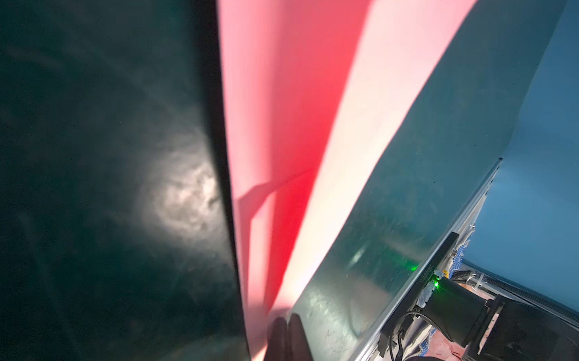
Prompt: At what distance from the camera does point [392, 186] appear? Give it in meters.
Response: Approx. 0.116 m.

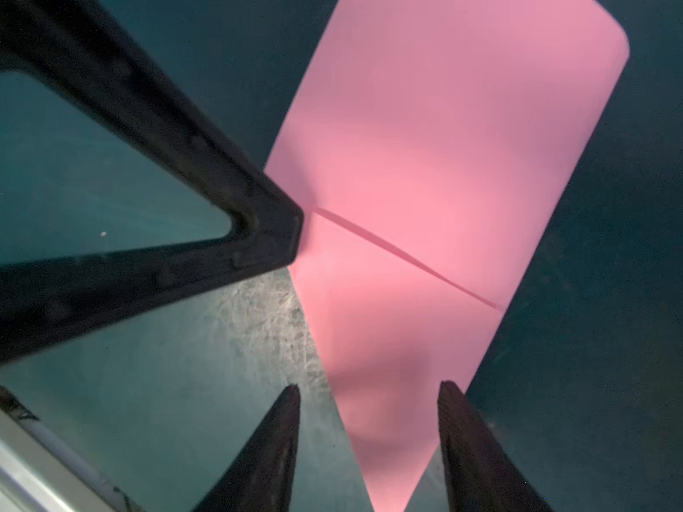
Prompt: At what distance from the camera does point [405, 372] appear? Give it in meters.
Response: Approx. 0.121 m.

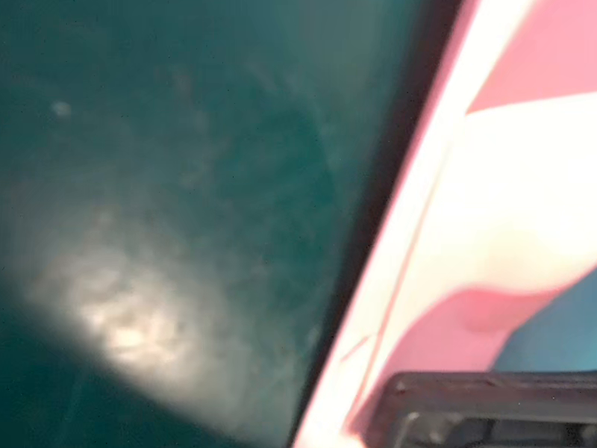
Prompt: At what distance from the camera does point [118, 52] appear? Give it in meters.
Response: Approx. 0.046 m.

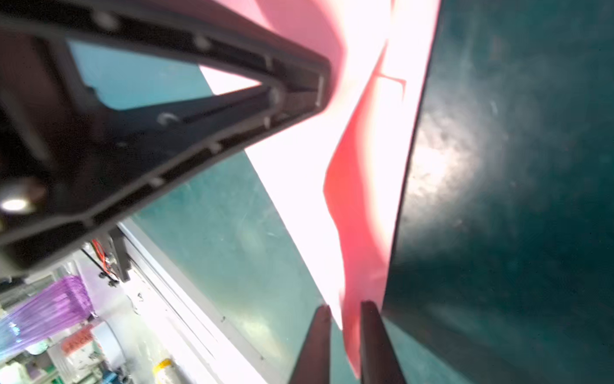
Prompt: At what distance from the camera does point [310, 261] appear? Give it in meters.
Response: Approx. 0.118 m.

